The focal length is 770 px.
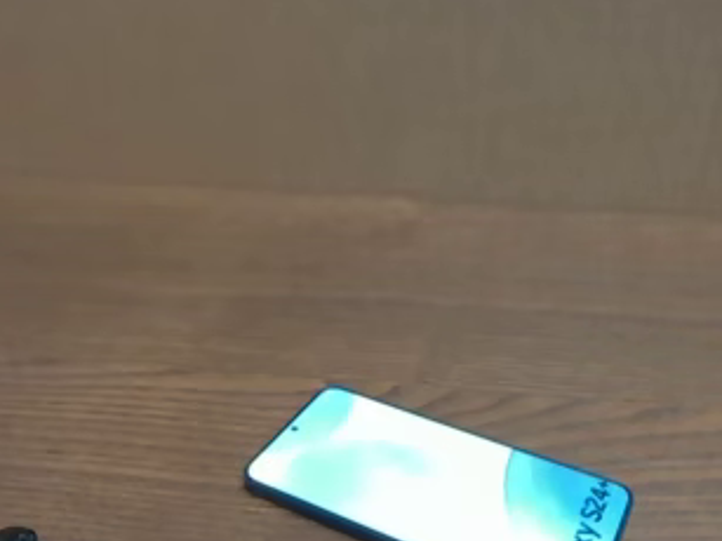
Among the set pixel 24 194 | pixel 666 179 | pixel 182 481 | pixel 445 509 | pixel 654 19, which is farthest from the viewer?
pixel 24 194

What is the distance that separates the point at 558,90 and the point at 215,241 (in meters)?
0.274

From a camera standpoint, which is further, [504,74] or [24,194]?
[24,194]

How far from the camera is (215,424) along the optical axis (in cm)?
37.9

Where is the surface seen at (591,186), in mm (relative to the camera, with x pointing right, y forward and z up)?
(182, 591, 66)

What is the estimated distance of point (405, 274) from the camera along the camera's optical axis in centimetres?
50.8

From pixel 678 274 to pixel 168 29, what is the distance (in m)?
0.410

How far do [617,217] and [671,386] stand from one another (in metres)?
0.219

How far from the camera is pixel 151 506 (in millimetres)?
330

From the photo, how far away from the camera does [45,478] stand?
0.349 metres

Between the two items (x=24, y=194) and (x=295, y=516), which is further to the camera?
(x=24, y=194)

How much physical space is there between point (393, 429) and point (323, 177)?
1.012 feet

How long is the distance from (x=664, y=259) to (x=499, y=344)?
0.166 meters

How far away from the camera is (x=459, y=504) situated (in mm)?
315

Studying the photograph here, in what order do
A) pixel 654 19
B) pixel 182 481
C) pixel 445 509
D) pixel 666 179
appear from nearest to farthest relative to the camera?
pixel 445 509
pixel 182 481
pixel 654 19
pixel 666 179

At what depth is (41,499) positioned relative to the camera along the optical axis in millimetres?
337

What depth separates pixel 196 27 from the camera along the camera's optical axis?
0.584 meters

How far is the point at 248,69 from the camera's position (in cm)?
59.3

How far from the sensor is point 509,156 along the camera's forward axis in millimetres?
591

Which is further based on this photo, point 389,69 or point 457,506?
point 389,69

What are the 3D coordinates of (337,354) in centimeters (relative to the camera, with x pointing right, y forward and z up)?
(-1.2, 43.0, -4.7)

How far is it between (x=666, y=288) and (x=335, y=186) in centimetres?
27.2

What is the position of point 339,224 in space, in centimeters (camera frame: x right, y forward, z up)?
(-1.5, 57.7, 3.4)
